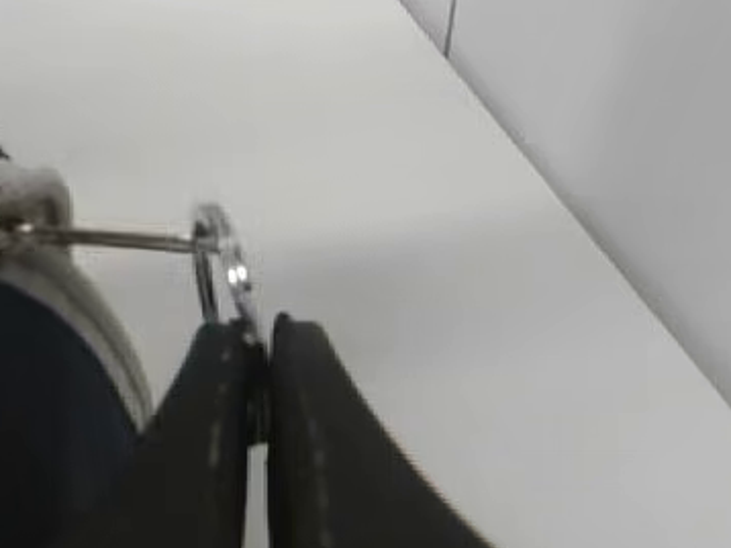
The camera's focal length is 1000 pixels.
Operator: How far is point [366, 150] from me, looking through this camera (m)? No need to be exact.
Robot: 0.46 m
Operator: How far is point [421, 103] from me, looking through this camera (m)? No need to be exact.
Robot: 0.49 m
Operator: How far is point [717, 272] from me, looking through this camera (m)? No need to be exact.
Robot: 0.36 m
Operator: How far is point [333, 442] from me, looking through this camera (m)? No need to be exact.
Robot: 0.09 m
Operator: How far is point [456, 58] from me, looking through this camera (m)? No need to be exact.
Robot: 0.52 m
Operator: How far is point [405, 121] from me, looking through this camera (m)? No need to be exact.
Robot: 0.47 m
